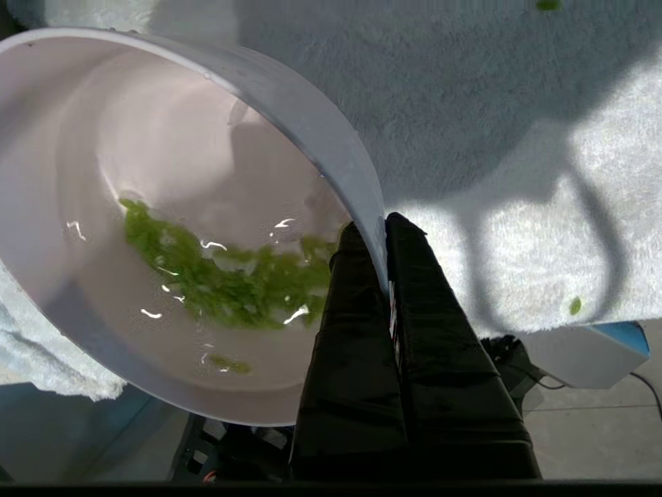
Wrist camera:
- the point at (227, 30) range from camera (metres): 0.196
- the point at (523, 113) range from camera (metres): 0.175
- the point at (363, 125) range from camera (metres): 0.192
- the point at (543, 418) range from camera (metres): 1.317
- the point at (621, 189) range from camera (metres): 0.175
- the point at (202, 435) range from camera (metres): 0.331
